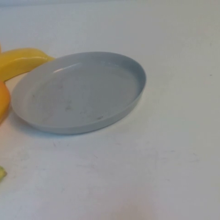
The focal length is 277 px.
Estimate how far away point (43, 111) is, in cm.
39.0
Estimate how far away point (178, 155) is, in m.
0.32
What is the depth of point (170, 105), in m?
0.39
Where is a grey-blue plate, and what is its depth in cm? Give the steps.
Location: (80, 91)
Edges: (11, 104), (146, 82)
Apparent size = sqrt((146 - 11)^2 + (104 - 82)^2) = 137 px
True size: about 19.1 cm
Depth = focal length * true size / apparent size = 277 * 19.1 / 137 = 38.6 cm
